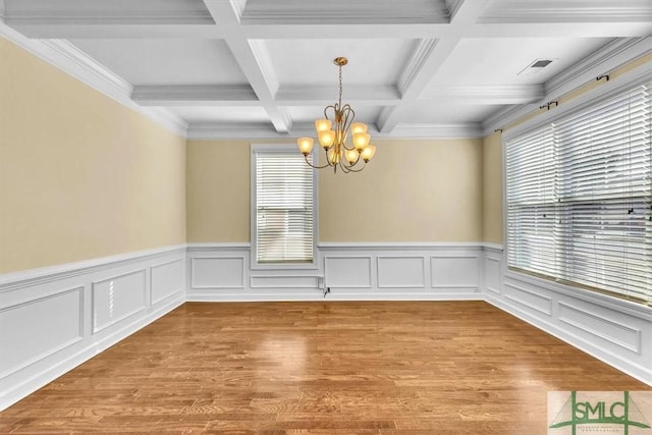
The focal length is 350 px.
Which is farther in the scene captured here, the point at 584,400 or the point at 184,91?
the point at 184,91

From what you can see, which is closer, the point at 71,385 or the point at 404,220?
the point at 71,385

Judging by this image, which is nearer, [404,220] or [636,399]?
[636,399]

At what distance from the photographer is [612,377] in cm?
273

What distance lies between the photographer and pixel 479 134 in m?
5.34

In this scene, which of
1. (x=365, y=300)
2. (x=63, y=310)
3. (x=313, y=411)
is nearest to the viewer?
(x=313, y=411)

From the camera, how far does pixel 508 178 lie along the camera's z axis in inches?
183

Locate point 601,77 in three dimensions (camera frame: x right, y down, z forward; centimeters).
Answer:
(244, -123, 306)

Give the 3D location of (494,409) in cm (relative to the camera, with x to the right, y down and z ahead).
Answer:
(112, 127, 229)

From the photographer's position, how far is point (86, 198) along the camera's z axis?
10.2ft

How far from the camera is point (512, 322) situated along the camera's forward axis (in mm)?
4152

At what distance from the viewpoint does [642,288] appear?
2.71 m

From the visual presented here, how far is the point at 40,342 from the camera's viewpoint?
103 inches

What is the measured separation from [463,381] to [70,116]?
3.86m

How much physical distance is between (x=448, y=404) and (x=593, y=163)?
2.55 m

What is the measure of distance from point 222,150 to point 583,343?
5021mm

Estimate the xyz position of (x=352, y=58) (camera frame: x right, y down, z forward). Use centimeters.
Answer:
(24, -144, 313)

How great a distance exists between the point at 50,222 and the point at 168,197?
205 centimetres

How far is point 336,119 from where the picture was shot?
3211mm

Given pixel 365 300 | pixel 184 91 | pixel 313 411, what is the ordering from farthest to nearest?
pixel 365 300, pixel 184 91, pixel 313 411

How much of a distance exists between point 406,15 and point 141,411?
318 cm

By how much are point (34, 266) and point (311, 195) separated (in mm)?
3464

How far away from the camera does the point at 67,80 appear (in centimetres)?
291
